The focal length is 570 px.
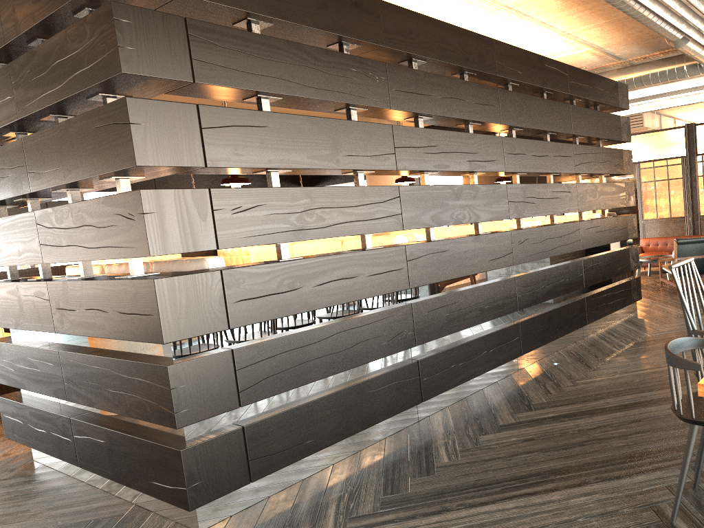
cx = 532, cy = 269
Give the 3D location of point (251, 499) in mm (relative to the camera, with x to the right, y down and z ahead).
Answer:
(-1413, 1157, 2880)

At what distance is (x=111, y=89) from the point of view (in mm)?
2612

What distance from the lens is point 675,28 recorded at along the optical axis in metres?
5.04

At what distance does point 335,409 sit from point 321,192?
1.23 metres

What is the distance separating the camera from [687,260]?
2.94 metres

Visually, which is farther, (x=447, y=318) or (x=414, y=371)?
(x=447, y=318)

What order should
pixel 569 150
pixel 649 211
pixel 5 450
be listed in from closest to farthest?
1. pixel 5 450
2. pixel 569 150
3. pixel 649 211

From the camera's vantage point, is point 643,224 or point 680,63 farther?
point 643,224

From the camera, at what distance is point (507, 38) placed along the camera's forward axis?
578 centimetres

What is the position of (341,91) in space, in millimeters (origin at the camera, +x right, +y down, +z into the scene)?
(-1117, -1033, 3318)

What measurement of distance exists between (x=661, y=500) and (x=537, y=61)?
3924 millimetres

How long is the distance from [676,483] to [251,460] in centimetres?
208

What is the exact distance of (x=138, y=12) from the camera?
2438 mm

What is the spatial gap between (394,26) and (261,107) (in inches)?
43.4

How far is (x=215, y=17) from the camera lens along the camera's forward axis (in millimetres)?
2885

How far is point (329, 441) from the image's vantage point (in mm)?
3210

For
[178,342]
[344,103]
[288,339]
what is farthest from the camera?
[344,103]

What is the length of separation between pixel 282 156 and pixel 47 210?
4.13ft

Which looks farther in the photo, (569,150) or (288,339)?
(569,150)

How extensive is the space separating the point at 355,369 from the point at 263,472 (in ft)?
2.49

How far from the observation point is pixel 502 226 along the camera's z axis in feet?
18.4

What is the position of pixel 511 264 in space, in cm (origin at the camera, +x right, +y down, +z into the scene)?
(-18, -4, 474)

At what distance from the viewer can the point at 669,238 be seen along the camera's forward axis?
10.8m
